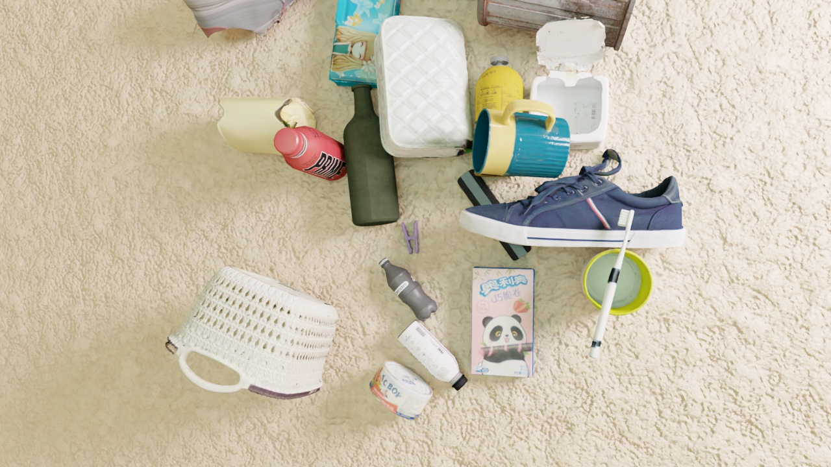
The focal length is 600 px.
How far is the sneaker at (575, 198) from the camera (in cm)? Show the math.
Edges: (461, 211), (682, 214)
Real span across the view: about 29.4 cm
Apparent span = sqrt((682 - 461)^2 + (214 - 211)^2) = 221 px
Depth = focal length * real span / apparent span = 600 * 29.4 / 221 = 79.8 cm
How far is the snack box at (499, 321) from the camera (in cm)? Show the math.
Edges: (503, 267), (502, 375)
Real span across the view: about 15.4 cm
Apparent span = sqrt((503 - 502)^2 + (375 - 267)^2) = 108 px
Depth = focal length * real span / apparent span = 600 * 15.4 / 108 = 85.6 cm
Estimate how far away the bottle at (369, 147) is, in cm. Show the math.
Edges: (361, 83), (378, 225)
Real span across the view: about 21.1 cm
Apparent span = sqrt((378 - 361)^2 + (225 - 83)^2) = 143 px
Depth = focal length * real span / apparent span = 600 * 21.1 / 143 = 88.5 cm
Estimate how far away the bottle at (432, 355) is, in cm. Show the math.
Edges: (405, 328), (463, 385)
Real span across the view: about 11.8 cm
Apparent span = sqrt((463 - 405)^2 + (385 - 328)^2) = 81 px
Depth = focal length * real span / apparent span = 600 * 11.8 / 81 = 87.4 cm
